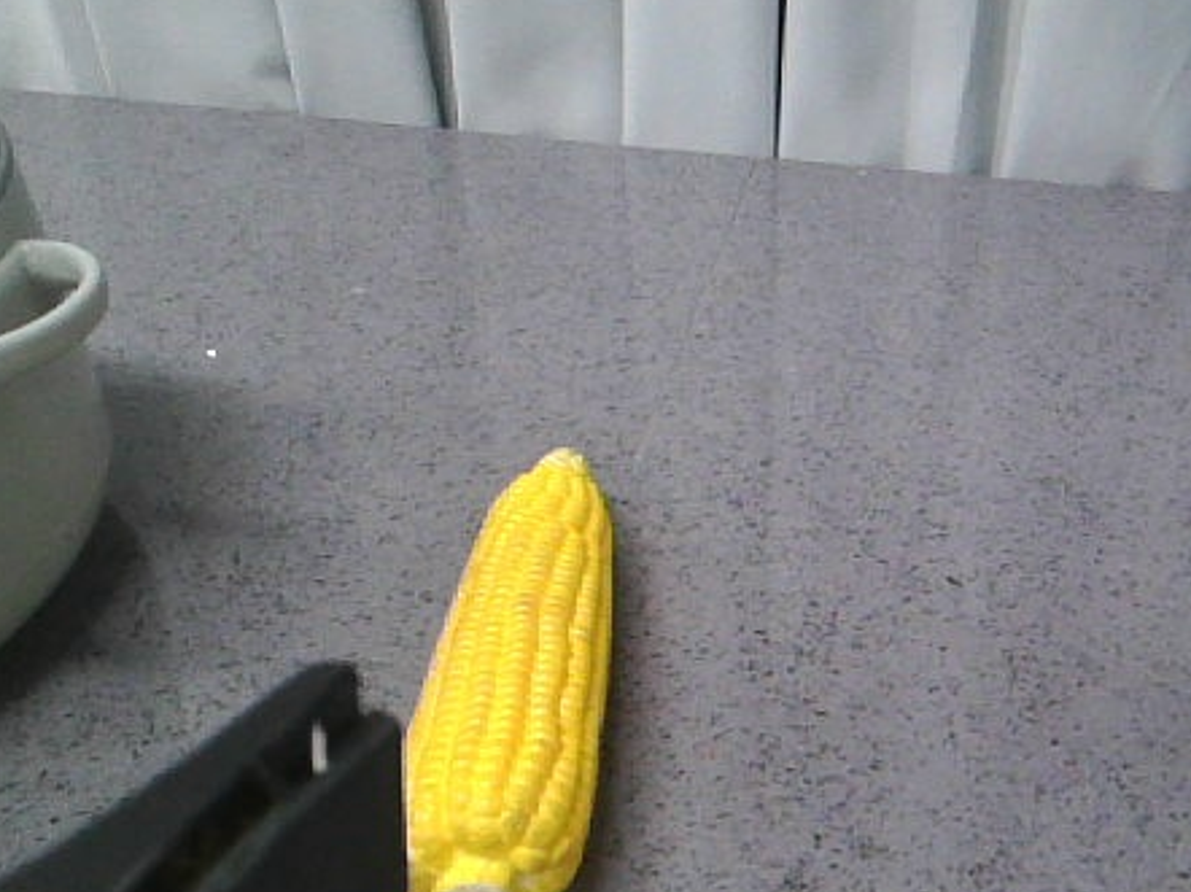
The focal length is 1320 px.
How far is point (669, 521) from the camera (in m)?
0.48
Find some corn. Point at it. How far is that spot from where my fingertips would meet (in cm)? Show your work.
Where the fingertips would meet: pixel (829, 748), depth ≈ 11.7 cm
Corn: pixel (513, 699), depth ≈ 33.8 cm
Ahead = object depth - fingertip depth = 33.8 - 11.7 = 22.1 cm
Right of the fingertips ≈ -7.5 cm
Down from the fingertips ≈ 4.8 cm
Straight-line distance = √(ahead² + right² + down²) = √(22.1² + (-7.5)² + 4.8²) = 23.8 cm
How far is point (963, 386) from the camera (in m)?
0.57
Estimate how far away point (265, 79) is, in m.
0.78
